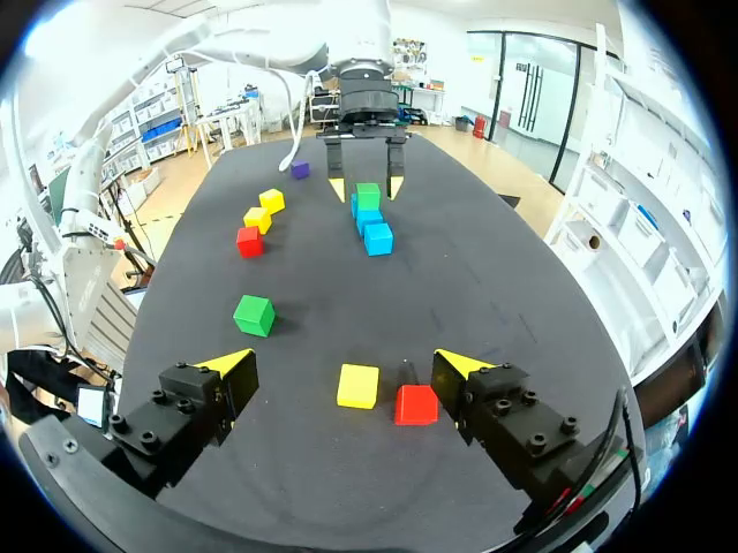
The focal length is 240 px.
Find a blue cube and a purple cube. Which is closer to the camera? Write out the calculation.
Blue cube: at (377, 235), depth ≈ 30.3 cm
Purple cube: at (301, 167), depth ≈ 47.1 cm
Depths: 30.3 < 47.1
Answer: blue cube
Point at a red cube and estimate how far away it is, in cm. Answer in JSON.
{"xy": [416, 409], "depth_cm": 16.0}
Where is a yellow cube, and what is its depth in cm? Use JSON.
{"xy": [360, 380], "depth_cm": 17.7}
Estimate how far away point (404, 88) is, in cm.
328.1
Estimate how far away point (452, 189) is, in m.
0.461
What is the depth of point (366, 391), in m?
0.171
